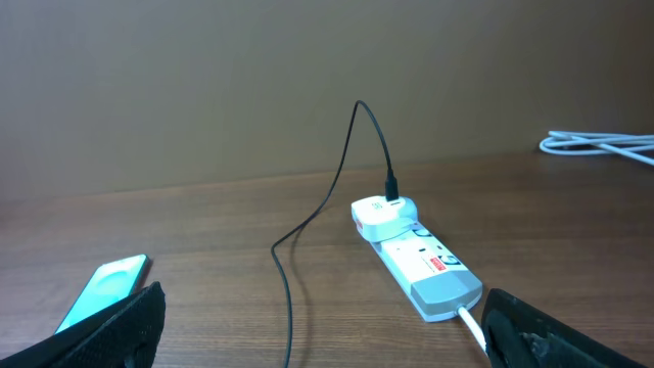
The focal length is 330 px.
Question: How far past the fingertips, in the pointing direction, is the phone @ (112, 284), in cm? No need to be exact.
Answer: 24

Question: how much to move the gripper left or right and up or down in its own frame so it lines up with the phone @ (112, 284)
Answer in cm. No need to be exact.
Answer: left 26 / down 21

